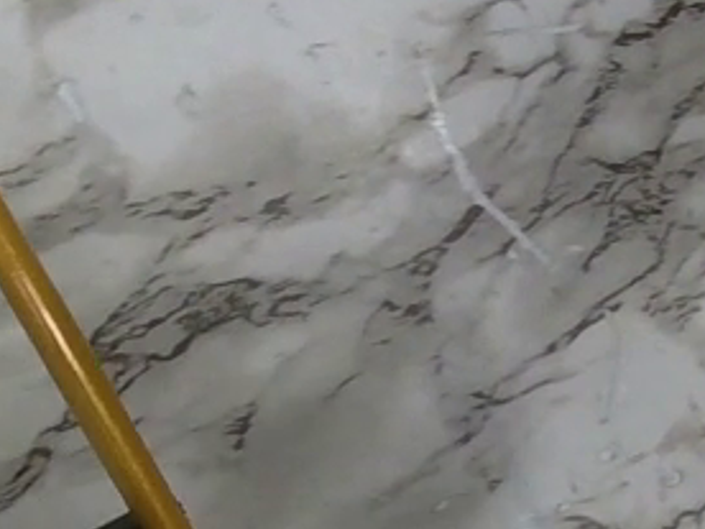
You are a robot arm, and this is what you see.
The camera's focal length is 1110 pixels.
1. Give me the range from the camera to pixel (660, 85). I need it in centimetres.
I'd estimate 20.1 centimetres.
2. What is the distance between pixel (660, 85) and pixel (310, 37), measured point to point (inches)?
The distance is about 2.5 inches.
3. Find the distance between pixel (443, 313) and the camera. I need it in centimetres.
19.1 centimetres or so.
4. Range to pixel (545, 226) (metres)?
I'd estimate 0.195 metres.
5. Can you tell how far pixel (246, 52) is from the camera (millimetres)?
It's 189 millimetres away.
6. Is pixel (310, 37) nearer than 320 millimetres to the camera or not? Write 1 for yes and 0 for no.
1
